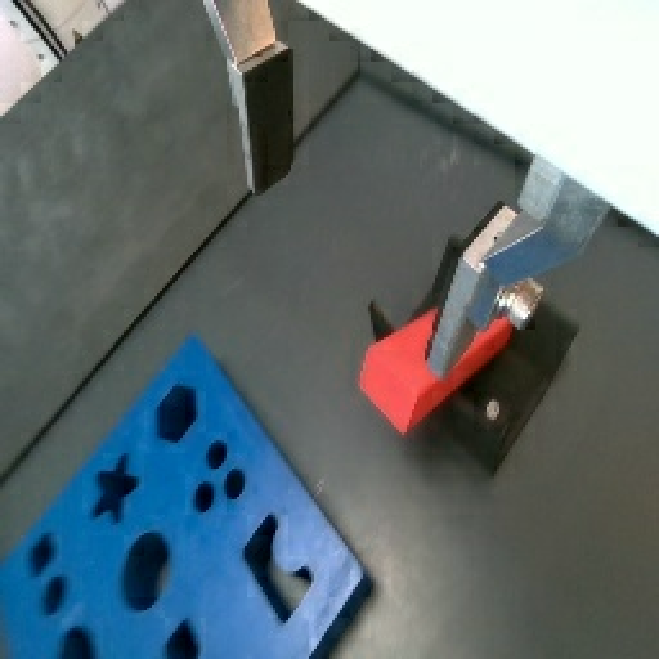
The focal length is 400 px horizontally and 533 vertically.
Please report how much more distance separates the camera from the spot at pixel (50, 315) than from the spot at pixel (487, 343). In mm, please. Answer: Around 142 mm, I think.
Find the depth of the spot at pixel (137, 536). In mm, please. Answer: 321 mm.
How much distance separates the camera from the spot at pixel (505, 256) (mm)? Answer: The depth is 102 mm.
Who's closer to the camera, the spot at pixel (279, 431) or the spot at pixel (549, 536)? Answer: the spot at pixel (549, 536)
